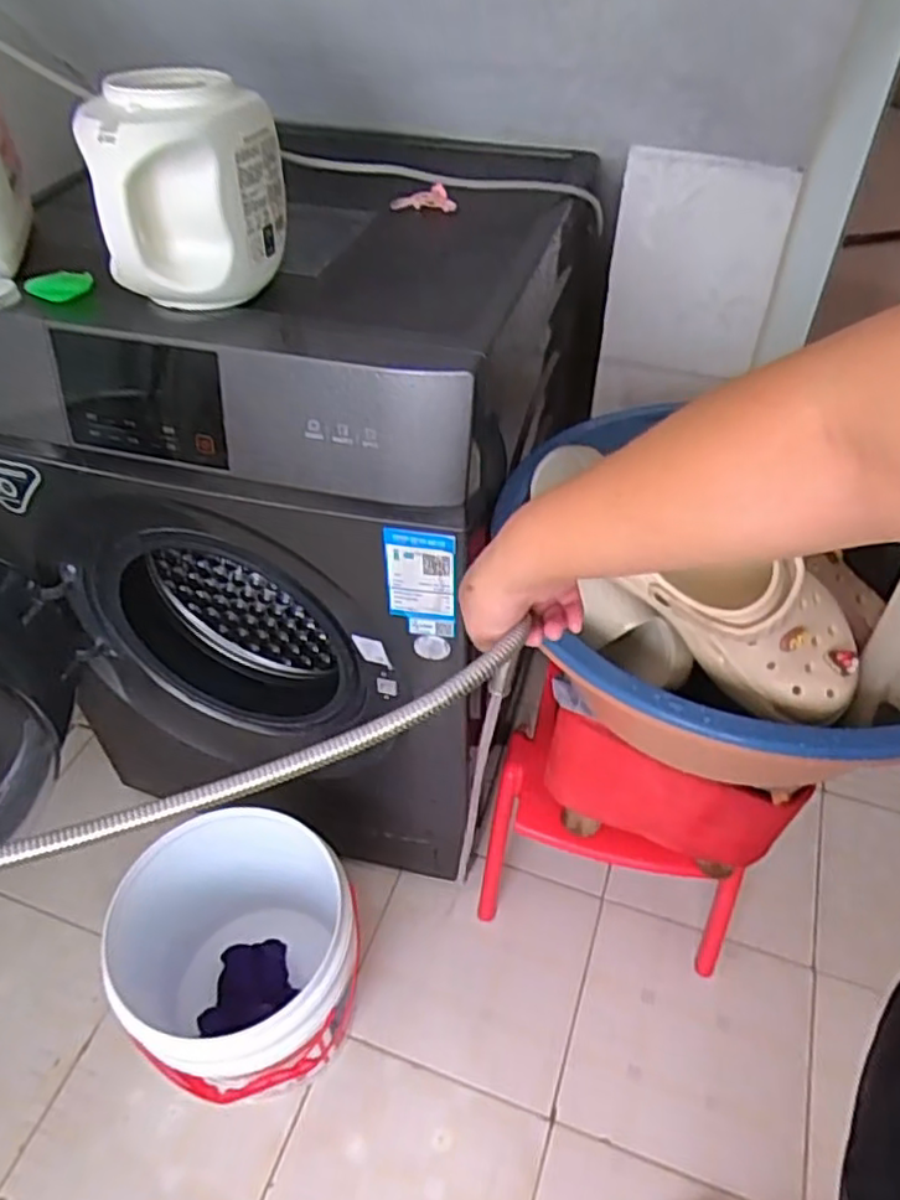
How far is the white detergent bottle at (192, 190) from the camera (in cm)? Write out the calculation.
Edges: (178, 68), (179, 311)
Physical size ≈ 20.3 cm
Size in pixels = √((179 − 178)² + (311 − 68)²) = 243 px
Focal length ≈ 800 px
Depth = focal length × physical size ÷ size in pixels = 800 × 20.3 ÷ 243 = 66.8 cm
